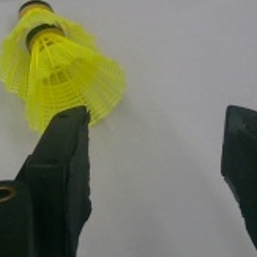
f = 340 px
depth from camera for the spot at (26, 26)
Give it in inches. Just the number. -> 8.6
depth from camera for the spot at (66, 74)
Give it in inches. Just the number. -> 9.3
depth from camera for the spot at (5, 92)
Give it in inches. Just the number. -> 9.3
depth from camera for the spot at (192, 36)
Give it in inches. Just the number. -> 11.6
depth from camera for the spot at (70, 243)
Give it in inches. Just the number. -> 3.0
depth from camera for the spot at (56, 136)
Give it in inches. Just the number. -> 3.4
